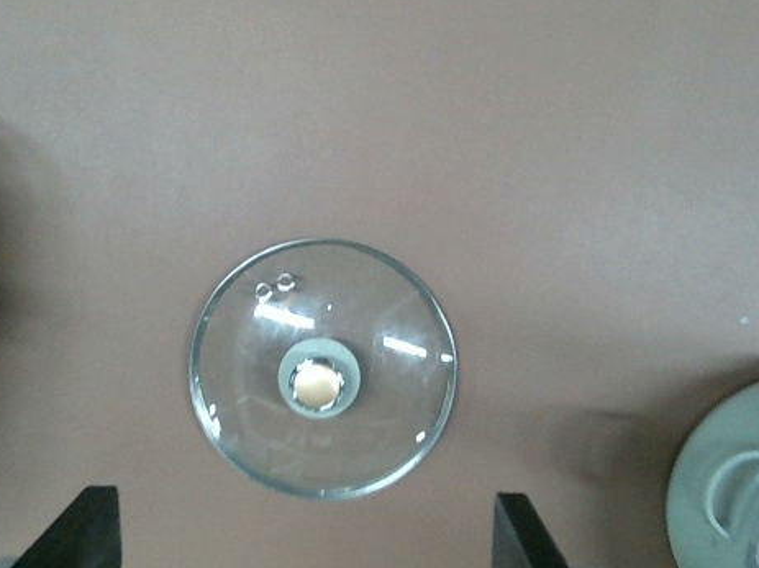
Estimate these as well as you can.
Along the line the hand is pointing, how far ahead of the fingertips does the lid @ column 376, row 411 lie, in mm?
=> 410
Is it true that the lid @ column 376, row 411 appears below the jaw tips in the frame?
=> no
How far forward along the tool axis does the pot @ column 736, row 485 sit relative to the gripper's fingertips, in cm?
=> 30.0
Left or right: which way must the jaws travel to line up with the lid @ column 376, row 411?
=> right
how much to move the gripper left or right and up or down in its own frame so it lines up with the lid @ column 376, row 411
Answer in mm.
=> right: 36, down: 88
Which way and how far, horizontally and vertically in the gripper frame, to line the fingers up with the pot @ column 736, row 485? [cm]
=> right: 30.2, down: 11.3
